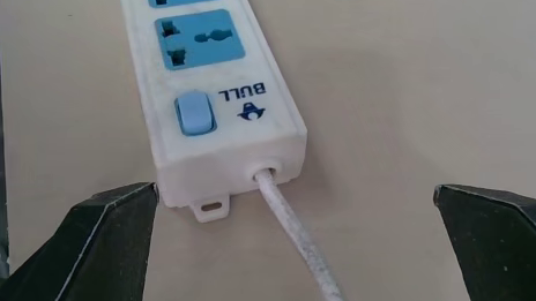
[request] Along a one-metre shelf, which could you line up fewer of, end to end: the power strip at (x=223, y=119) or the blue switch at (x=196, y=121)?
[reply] the power strip
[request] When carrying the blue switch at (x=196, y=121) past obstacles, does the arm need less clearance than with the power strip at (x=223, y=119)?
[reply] yes
